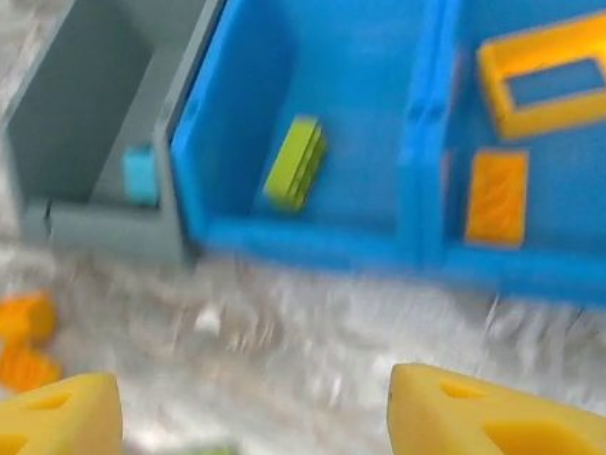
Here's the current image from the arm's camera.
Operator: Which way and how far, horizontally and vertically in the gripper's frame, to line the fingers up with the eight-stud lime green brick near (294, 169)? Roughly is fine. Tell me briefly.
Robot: Go 3 centimeters right and 9 centimeters down.
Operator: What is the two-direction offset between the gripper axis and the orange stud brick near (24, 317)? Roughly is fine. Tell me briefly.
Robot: Go 17 centimeters left and 20 centimeters down.
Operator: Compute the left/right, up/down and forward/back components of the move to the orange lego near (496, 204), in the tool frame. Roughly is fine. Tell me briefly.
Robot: It's 16 centimeters right, 9 centimeters down and 24 centimeters forward.
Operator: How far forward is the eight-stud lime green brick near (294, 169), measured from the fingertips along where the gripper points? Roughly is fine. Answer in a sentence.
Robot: Projected onto the approach axis, the distance from the fingertips to the eight-stud lime green brick near (294, 169) comes to 30 centimeters.
